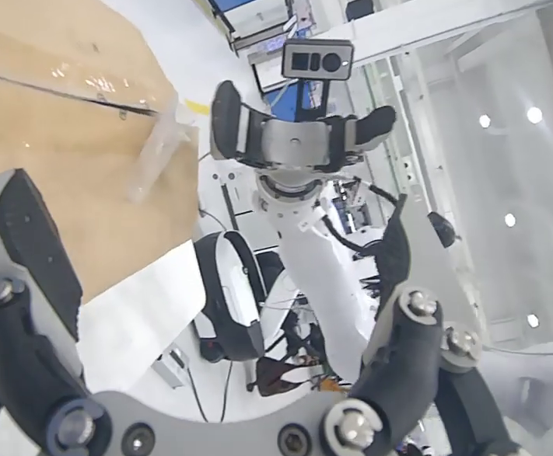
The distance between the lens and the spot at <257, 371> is 270 cm.
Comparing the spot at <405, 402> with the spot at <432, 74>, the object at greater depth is the spot at <432, 74>.
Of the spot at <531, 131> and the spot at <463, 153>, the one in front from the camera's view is the spot at <531, 131>.
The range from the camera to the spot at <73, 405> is 6 cm.
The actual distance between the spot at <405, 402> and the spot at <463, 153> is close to 709 cm.
